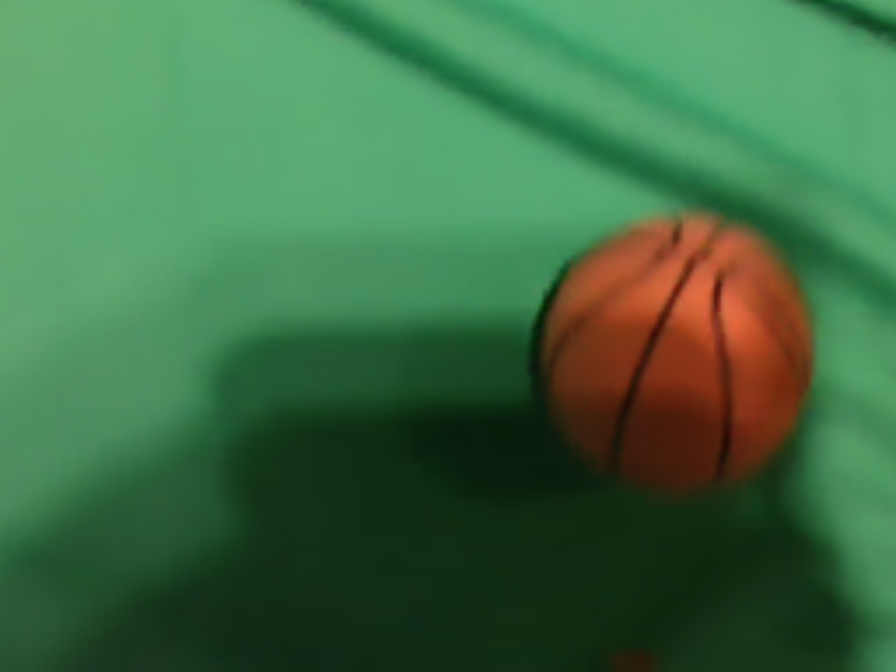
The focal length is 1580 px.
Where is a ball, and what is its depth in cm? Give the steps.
Location: (677, 323)
Opposite edges: (545, 399), (807, 312)
Apparent size = sqrt((807 - 545)**2 + (399 - 312)**2) = 276 px
Real size ~ 6.0 cm
Distance from the camera = focal length * real size / apparent size = 1580 * 6.0 / 276 = 34.3 cm
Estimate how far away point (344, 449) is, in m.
0.37
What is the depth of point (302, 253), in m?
0.37
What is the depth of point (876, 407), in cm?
39.4
